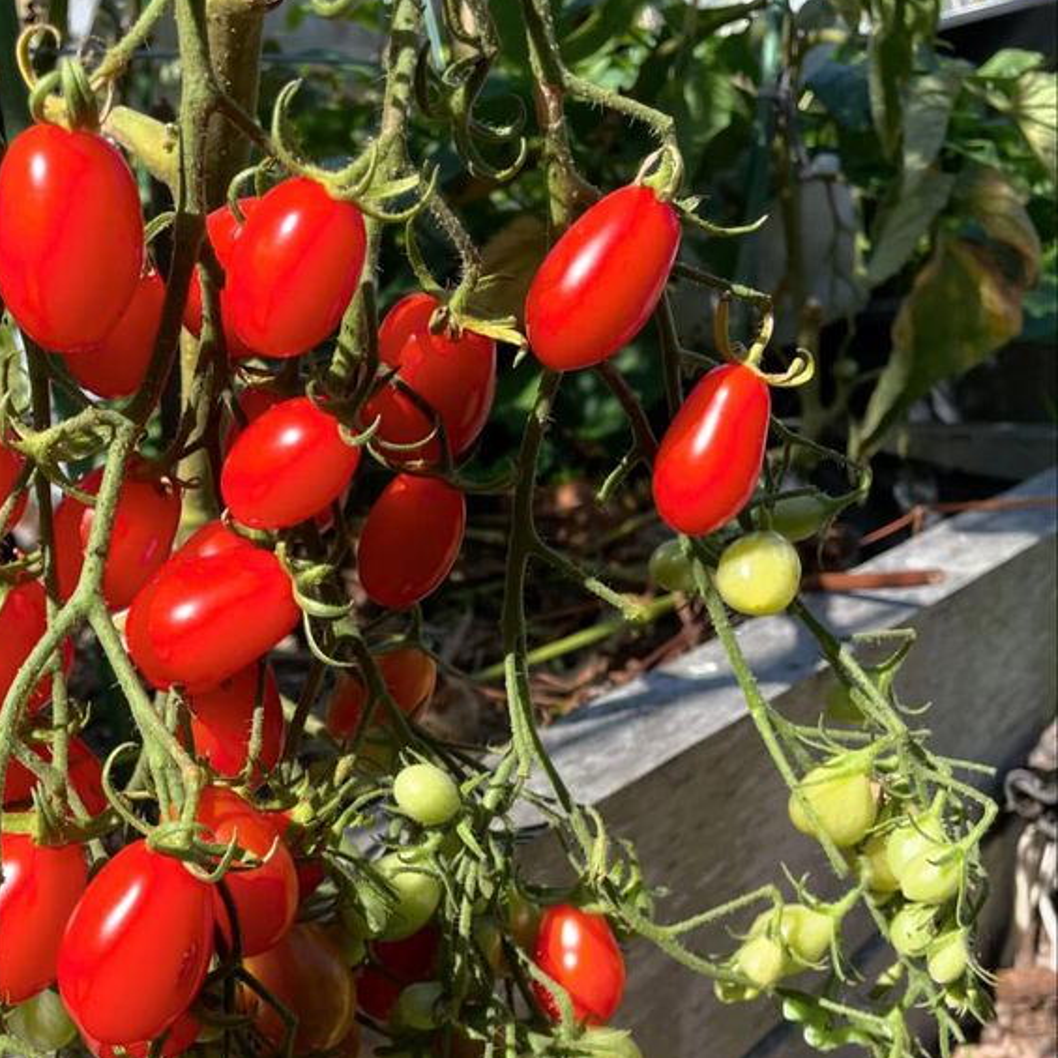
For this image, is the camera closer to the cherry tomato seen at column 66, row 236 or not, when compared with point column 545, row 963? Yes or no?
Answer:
Yes.
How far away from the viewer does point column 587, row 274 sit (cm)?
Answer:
Point column 587, row 274 has a depth from the camera of 45.4 centimetres.
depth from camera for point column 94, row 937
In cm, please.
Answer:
The depth of point column 94, row 937 is 40.8 centimetres.
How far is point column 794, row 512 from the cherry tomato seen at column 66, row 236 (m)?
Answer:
The distance of point column 794, row 512 from the cherry tomato seen at column 66, row 236 is about 0.182 metres.
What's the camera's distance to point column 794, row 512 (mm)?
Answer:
The camera sees point column 794, row 512 at a depth of 522 millimetres.
